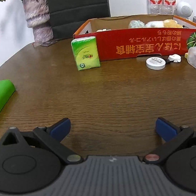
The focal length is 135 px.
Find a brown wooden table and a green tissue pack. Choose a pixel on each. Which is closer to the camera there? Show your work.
Brown wooden table: at (114, 95), depth ≈ 20.4 cm
Green tissue pack: at (86, 55), depth ≈ 25.4 cm
Comparison: 20.4 < 25.4
Closer: brown wooden table
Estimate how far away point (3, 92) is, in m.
0.207
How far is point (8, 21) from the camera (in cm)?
53.6
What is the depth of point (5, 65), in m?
0.403
